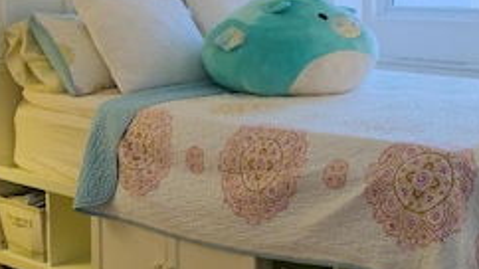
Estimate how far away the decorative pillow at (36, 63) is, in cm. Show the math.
Endpoints: (17, 21), (59, 93)
Actual size ≈ 31.8 cm
Apparent size = sqrt((59 - 17)^2 + (93 - 21)^2) = 83 px
Focal length ≈ 850 px
Depth = focal length * actual size / apparent size = 850 * 31.8 / 83 = 325.7 cm
